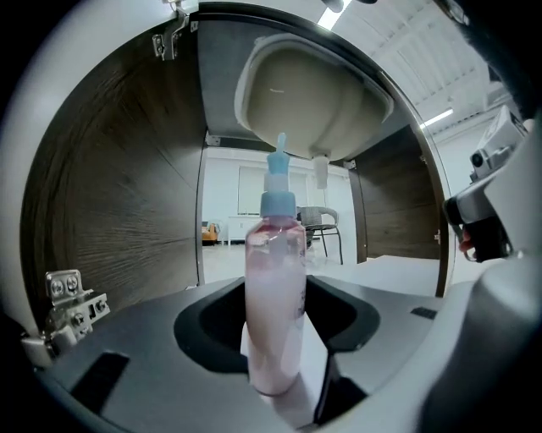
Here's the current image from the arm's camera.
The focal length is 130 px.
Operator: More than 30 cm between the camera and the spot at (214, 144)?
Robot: yes
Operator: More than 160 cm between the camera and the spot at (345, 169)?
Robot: no
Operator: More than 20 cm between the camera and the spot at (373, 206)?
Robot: yes
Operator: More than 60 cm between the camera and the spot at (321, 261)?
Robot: yes
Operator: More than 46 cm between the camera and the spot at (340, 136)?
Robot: no
